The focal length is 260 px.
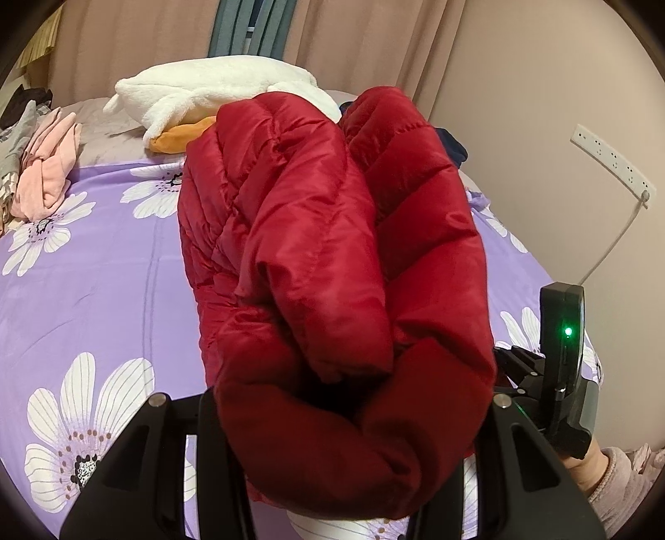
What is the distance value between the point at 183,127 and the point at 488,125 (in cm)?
128.1

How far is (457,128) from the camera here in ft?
3.73

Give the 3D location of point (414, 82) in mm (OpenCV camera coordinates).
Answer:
(462, -1080, 1109)

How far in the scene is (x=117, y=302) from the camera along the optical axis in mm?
218

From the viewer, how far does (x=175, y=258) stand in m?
0.29

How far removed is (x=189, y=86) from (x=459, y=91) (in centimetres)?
138.2

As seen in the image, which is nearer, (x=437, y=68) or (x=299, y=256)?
(x=299, y=256)

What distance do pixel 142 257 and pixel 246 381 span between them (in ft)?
1.05

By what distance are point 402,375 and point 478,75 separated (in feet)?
5.08

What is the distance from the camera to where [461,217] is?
0.234 feet

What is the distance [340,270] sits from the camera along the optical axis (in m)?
0.07

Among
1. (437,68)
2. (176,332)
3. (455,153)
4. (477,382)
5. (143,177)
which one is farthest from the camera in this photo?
(437,68)

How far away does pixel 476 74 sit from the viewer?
0.90 metres

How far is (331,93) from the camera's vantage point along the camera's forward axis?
38.10 inches

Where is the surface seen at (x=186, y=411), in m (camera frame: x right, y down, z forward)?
(-0.051, 0.049, 0.068)

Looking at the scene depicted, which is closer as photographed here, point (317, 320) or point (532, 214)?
point (317, 320)

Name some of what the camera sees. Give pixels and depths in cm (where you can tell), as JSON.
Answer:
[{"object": "sleeve", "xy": [619, 486]}, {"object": "power strip", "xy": [611, 161]}, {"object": "orange garment", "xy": [179, 138], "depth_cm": 36.8}, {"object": "red quilted puffer jacket", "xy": [333, 257], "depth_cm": 7.0}, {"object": "purple flowered bedsheet", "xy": [83, 290]}]

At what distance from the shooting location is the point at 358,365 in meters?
0.06
